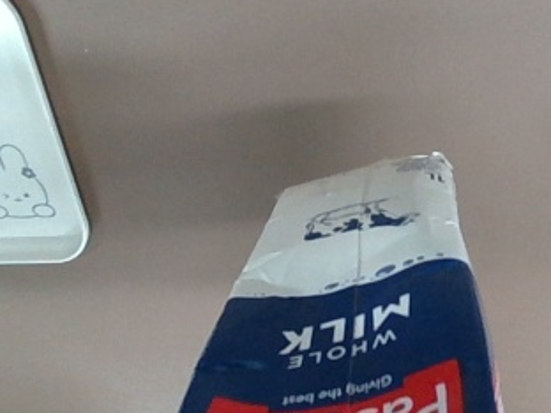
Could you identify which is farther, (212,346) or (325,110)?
(325,110)

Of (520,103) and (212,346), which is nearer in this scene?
(212,346)

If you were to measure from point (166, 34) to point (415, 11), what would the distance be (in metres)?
0.167

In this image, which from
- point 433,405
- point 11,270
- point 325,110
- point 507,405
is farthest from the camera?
point 11,270

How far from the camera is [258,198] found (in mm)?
520

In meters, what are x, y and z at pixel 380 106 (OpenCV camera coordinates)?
(0.072, -0.068, 0.463)

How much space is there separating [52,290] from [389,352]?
20.20 inches

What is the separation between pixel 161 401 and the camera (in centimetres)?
64.9

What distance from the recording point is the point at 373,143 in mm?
477

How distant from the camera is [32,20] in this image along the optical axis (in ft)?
1.630

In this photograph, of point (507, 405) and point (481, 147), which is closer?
point (481, 147)

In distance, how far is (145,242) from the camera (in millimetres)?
565

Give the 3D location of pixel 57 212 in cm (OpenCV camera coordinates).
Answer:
(-16.7, 0.5, 56.5)

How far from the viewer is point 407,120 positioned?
1.520ft

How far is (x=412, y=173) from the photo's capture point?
257mm

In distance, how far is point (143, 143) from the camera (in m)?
0.522

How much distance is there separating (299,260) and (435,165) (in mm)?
88

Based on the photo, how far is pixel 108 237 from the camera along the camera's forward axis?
57.0 centimetres

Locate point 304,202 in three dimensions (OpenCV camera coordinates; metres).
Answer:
(0.011, -0.002, 0.254)

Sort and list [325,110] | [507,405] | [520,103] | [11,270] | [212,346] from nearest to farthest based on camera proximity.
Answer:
[212,346] < [520,103] < [325,110] < [507,405] < [11,270]

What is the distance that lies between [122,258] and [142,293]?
0.036 m

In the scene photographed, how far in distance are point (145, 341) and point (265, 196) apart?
7.51 inches

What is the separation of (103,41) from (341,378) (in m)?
0.401
